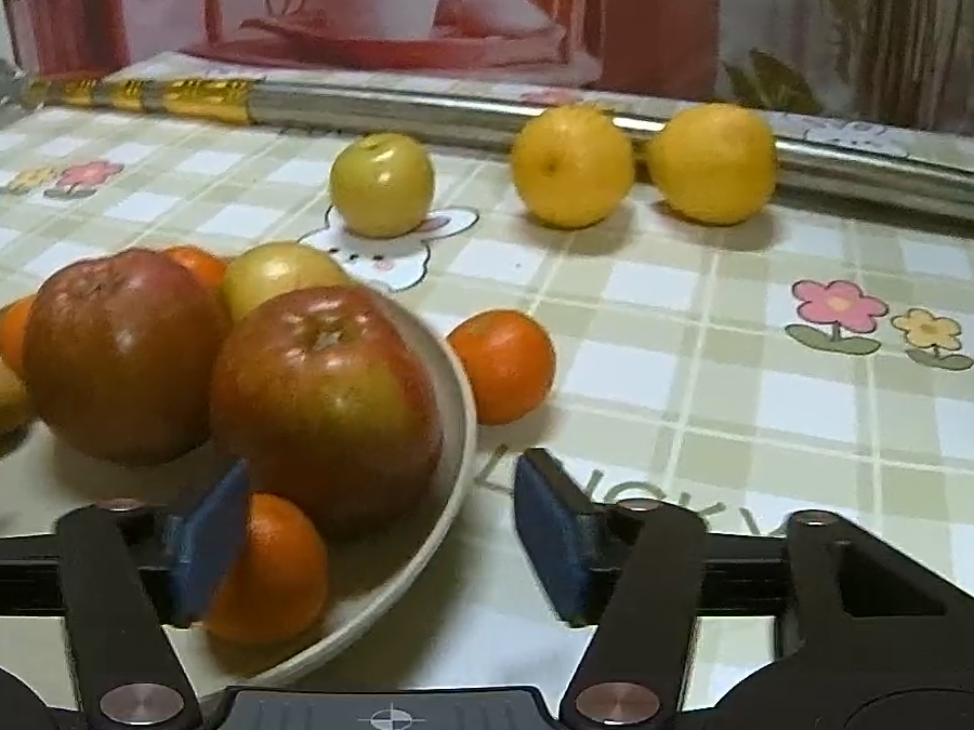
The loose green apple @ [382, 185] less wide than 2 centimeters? No
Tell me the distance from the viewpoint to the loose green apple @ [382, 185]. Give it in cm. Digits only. 35.2
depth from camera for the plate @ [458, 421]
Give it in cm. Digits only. 22.0
